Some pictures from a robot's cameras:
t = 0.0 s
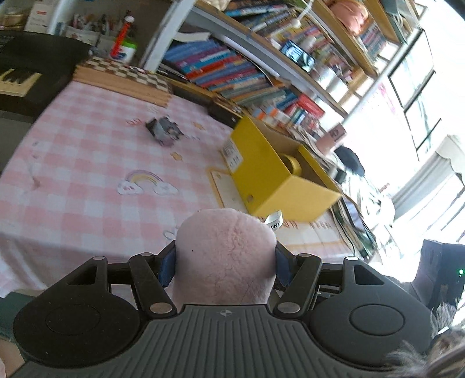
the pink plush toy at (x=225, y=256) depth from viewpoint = 4.4 in.
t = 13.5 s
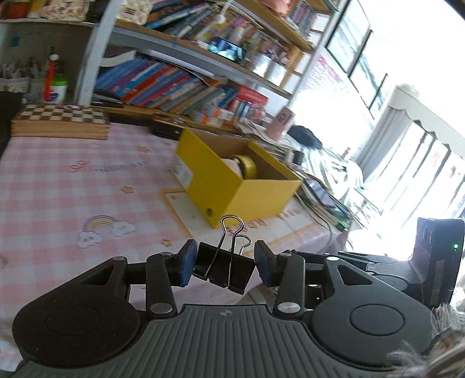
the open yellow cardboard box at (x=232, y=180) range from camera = 14.9 in.
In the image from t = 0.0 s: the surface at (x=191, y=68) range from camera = 27.6 in.
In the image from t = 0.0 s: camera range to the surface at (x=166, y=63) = 25.1 in.
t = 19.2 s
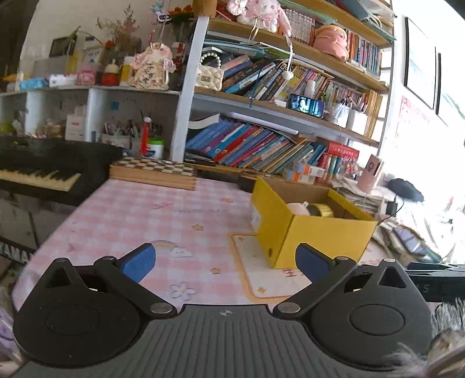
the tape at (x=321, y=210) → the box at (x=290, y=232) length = 8.3 in.
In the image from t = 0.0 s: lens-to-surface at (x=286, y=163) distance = 22.7 in.
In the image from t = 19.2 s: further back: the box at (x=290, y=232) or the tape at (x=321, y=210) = The tape.
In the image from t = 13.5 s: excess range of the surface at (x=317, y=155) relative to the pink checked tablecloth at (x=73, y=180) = 55.0 in.
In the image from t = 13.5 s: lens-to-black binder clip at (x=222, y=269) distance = 5.5 in.
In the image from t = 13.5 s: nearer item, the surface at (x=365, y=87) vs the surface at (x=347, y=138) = The surface at (x=365, y=87).
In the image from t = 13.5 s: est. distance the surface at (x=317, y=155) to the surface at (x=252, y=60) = 47.5 in.
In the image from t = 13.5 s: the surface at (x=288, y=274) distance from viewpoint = 3.1 in.
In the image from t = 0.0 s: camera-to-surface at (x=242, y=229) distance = 4.7 in.
